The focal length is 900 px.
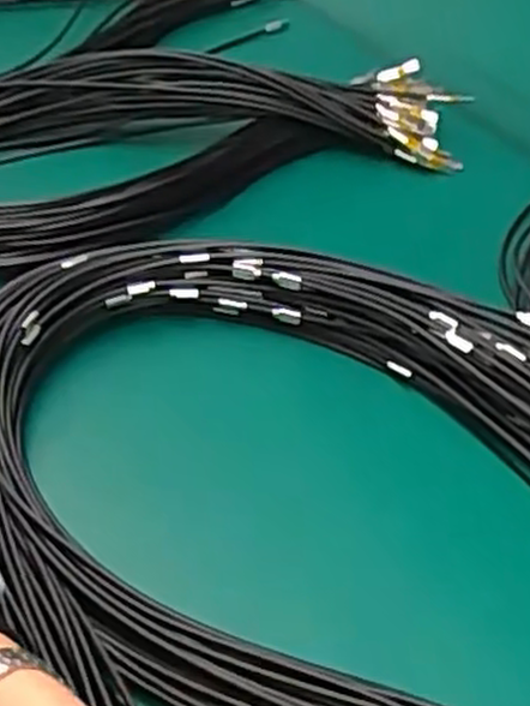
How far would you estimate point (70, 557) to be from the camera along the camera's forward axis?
1.332 ft

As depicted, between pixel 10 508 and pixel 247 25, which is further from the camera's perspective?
pixel 247 25

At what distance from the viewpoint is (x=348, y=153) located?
71.8 centimetres

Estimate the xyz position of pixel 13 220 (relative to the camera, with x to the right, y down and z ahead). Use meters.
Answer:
(-0.162, -0.086, 0.574)

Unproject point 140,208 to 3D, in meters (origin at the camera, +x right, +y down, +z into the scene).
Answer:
(-0.086, -0.099, 0.617)

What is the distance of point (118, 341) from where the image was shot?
0.569 m

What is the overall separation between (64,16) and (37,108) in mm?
255

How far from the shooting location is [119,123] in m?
0.717

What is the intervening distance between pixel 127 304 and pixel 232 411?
0.096 metres

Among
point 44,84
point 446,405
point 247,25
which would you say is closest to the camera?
point 446,405

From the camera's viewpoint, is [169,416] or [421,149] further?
[421,149]

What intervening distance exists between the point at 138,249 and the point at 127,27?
17.24 inches

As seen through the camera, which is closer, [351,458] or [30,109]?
[351,458]

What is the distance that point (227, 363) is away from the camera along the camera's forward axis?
1.883 feet

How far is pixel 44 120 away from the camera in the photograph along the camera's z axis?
0.706 m

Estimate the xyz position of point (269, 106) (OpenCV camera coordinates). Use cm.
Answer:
(0.2, -19.0, 70.6)

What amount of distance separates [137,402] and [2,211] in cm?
15.0

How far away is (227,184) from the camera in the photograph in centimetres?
66.2

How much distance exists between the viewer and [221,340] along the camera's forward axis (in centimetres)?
57.0

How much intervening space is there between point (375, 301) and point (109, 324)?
16.6cm

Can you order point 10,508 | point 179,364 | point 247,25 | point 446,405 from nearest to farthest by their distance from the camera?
point 10,508 < point 446,405 < point 179,364 < point 247,25

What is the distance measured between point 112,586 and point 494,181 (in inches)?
18.03

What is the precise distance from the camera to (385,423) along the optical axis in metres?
0.545
